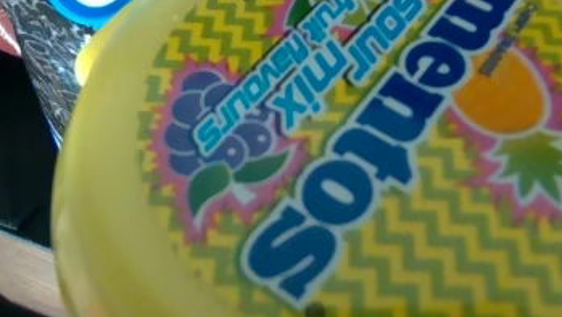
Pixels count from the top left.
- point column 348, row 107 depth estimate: 6.6 centimetres.
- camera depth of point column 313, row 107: 6.7 centimetres.
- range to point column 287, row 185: 6.2 centimetres.
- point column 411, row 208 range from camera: 5.9 centimetres.
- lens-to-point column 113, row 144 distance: 6.6 centimetres.
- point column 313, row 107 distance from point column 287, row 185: 1.1 centimetres.
